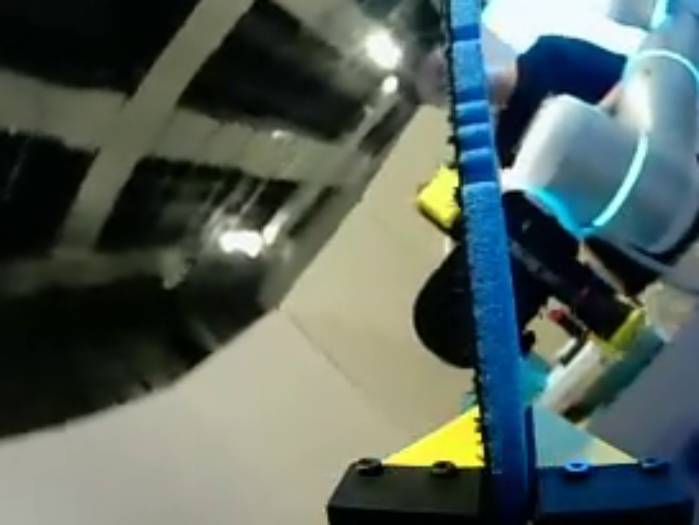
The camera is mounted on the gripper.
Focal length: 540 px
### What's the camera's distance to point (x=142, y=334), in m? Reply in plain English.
Roughly 6.89m.

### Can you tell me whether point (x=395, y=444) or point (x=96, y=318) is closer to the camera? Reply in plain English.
The closer one is point (x=395, y=444).

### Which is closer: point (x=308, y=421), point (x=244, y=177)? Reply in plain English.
Point (x=308, y=421) is nearer the lens.

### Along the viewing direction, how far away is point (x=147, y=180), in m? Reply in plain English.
The camera is 5.38m from point (x=147, y=180).

